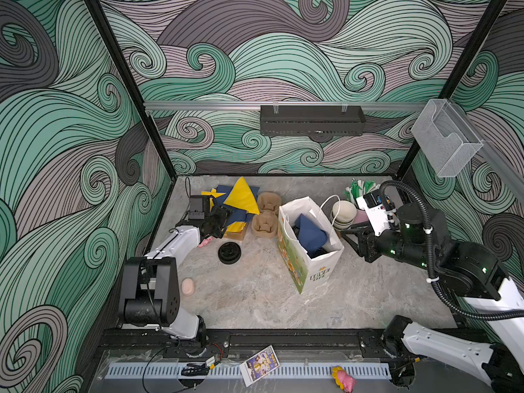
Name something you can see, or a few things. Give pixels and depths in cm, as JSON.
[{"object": "white paper takeout bag", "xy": [311, 246], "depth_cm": 75.8}, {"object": "single navy blue napkin", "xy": [311, 238], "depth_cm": 77.3}, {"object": "single yellow napkin", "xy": [240, 196], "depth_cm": 105.7}, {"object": "white slotted cable duct", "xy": [228, 370], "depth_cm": 71.2}, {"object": "stack of black cup lids", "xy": [229, 253], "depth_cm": 92.9}, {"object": "navy blue napkin stack", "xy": [255, 190], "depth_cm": 112.2}]
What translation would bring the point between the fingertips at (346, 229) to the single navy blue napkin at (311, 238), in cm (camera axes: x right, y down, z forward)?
-6.2, 5.3, 16.9
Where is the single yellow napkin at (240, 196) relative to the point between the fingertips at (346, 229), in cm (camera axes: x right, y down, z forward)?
-33.5, -8.1, 45.4
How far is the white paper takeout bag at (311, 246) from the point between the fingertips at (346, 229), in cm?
18.5
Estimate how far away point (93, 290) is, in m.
0.74
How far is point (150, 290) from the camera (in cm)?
47.0
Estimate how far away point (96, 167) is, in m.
0.74
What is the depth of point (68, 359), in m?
0.64
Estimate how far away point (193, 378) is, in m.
0.69
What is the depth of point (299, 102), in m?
0.95
